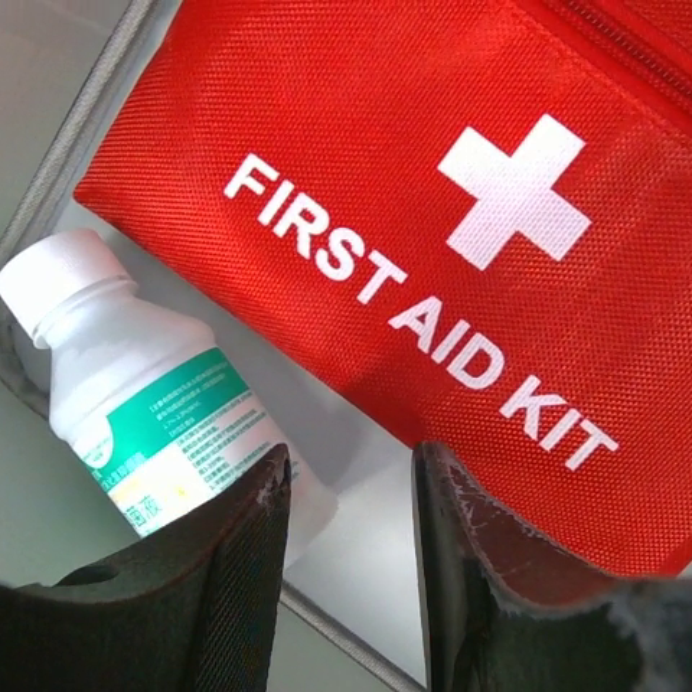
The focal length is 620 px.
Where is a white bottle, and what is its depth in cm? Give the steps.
Pixel: (159, 417)
Endpoints: (49, 421), (195, 320)
Size in the image = √((195 − 49)² + (421 − 320)²) = 178 px
Actual size ≈ 4.2 cm
Distance from the camera = focal length × actual size ÷ size in the image = 620 × 4.2 ÷ 178 = 14.6 cm
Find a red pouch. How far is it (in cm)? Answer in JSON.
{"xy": [583, 219], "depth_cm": 14.1}
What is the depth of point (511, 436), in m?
0.152
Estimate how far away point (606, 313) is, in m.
0.143
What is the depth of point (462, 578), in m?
0.088
